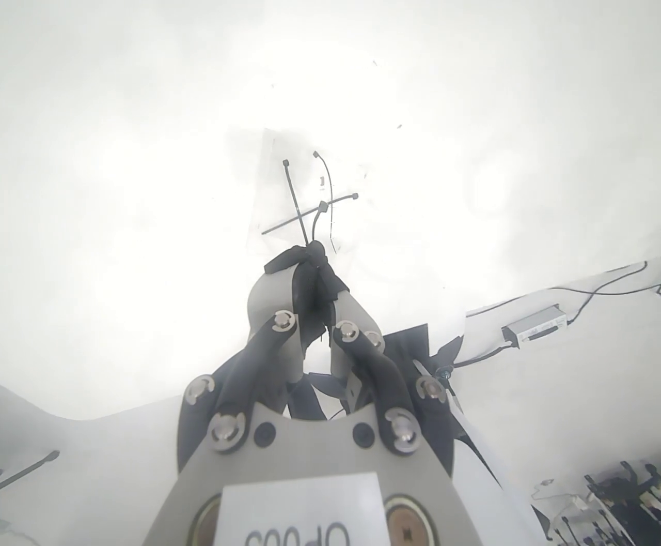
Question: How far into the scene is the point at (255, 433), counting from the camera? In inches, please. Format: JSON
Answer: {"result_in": 2.4}

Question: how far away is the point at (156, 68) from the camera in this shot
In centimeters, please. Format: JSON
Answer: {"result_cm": 16.5}

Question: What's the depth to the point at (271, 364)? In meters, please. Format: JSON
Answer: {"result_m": 0.081}

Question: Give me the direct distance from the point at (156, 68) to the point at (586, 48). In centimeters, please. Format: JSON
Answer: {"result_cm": 32.1}

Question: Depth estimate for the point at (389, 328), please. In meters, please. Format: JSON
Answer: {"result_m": 0.301}

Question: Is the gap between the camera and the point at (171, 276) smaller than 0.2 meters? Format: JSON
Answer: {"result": false}

